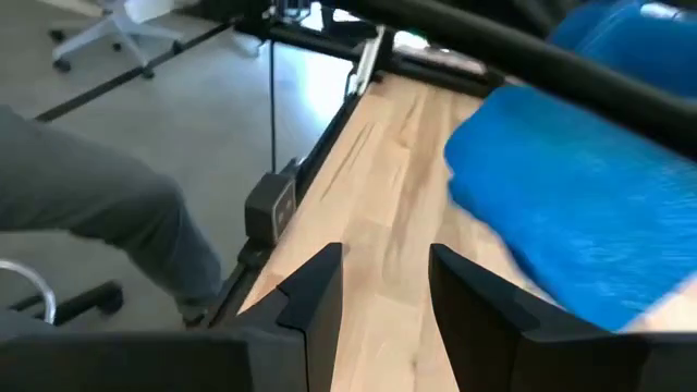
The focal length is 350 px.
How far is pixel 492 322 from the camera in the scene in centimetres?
6.6

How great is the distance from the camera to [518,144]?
150 millimetres

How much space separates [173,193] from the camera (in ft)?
2.126

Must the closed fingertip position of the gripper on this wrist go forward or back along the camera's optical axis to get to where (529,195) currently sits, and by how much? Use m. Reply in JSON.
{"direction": "forward", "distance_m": 0.038}

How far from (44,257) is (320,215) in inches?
45.61

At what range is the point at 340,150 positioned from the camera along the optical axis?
442 mm

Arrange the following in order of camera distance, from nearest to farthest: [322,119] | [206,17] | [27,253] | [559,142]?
[559,142], [27,253], [322,119], [206,17]

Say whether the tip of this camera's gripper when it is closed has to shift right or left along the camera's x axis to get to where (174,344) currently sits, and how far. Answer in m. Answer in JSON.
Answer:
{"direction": "left", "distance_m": 0.029}

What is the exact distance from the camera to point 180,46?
2189 millimetres

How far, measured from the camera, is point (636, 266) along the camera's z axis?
11.4 centimetres

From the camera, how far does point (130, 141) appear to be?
4.923 feet

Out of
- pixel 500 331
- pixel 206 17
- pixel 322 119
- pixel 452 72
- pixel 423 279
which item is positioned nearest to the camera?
pixel 500 331

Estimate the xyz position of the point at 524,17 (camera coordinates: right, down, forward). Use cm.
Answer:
(7.3, -7.8, 15.1)

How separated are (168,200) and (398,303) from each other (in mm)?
512

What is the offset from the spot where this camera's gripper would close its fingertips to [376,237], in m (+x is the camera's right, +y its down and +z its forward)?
(0.010, 0.021, 0.236)

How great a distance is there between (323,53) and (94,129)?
4.545 ft

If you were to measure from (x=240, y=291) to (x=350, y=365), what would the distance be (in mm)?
103

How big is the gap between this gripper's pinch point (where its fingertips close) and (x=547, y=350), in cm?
6.1

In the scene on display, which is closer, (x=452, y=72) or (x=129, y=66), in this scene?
(x=452, y=72)

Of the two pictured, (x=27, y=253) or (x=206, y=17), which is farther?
(x=206, y=17)

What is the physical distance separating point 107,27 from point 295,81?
1051 millimetres

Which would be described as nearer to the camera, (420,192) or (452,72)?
(420,192)

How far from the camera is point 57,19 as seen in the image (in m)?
2.201

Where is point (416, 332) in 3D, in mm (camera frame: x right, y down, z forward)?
(49, 108, 279)

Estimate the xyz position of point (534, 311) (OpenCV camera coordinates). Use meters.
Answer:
(0.033, 0.021, 0.064)

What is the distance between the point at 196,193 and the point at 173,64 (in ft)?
3.709

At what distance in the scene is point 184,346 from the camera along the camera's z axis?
0.114 ft
